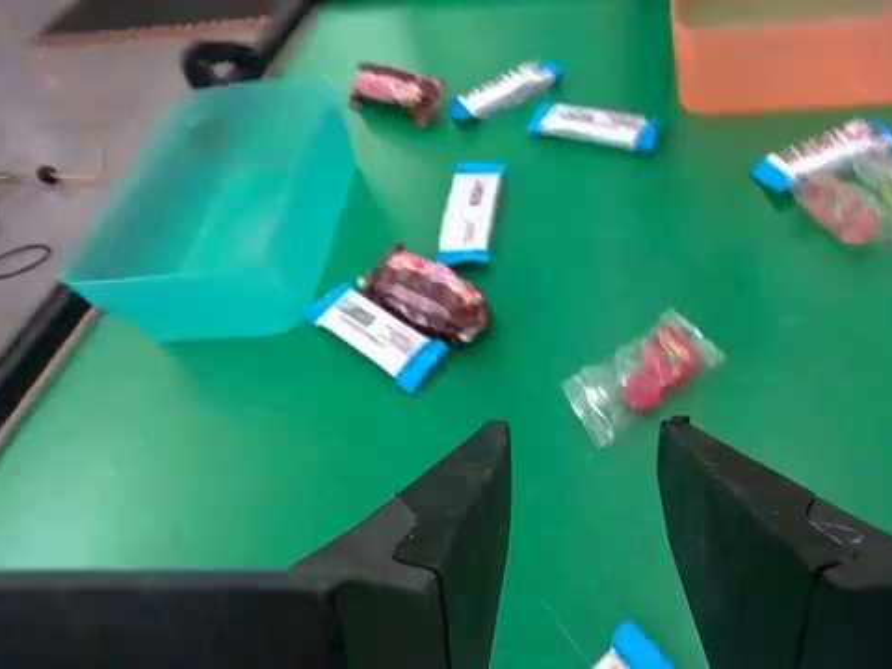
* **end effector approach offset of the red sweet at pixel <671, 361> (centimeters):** 18
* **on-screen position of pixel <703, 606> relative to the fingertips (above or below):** below
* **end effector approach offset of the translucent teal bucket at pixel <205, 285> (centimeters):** 22
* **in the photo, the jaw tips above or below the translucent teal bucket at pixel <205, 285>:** below
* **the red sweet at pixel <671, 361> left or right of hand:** right
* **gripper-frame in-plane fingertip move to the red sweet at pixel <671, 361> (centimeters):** right: 6, down: 6
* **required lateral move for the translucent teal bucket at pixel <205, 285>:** left
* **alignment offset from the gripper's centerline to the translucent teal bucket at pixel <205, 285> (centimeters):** left: 19, down: 3
